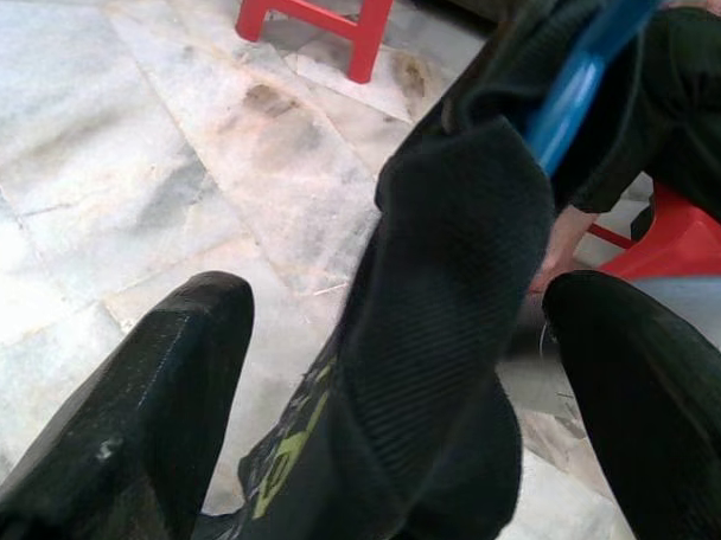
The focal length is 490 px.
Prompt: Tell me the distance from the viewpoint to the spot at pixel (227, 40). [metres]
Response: 1.102 m.

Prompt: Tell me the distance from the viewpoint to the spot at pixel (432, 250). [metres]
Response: 0.069 m.

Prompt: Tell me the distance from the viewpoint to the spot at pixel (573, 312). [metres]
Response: 0.092 m.

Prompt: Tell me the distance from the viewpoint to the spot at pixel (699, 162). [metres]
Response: 0.645 m.

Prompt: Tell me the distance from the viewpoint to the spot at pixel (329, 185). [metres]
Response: 1.032 m.

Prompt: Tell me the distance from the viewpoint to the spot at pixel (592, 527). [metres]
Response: 0.807 m.

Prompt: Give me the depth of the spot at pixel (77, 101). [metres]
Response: Approximately 0.906 m.

